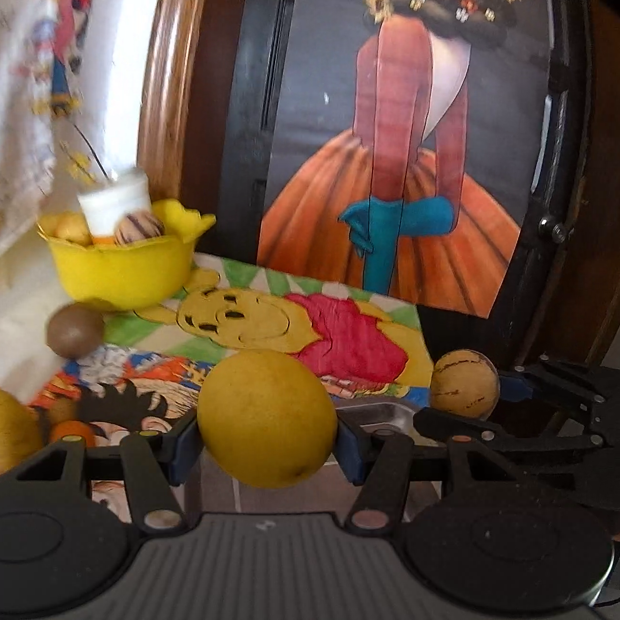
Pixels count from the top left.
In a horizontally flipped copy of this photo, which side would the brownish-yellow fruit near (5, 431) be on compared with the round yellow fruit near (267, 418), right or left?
right

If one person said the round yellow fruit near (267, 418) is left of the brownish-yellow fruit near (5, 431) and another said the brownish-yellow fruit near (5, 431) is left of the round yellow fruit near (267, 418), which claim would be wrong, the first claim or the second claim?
the first claim

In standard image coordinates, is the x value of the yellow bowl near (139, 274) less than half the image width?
yes

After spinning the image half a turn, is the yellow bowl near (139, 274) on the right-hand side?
yes

